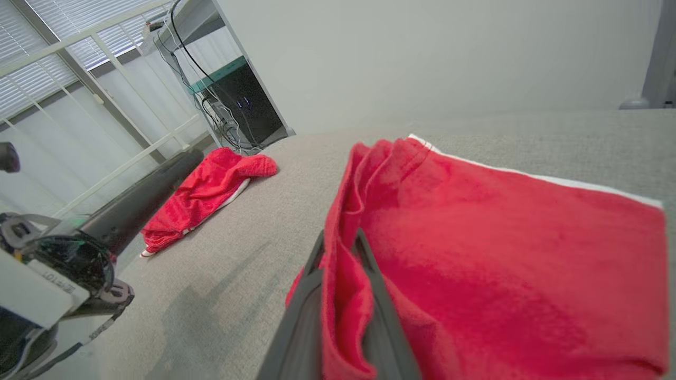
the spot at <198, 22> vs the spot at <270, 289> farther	The spot at <198, 22>
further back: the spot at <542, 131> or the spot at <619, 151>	The spot at <542, 131>
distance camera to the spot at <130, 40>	191.3 centimetres
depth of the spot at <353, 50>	65.0 centimetres
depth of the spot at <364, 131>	42.0 centimetres
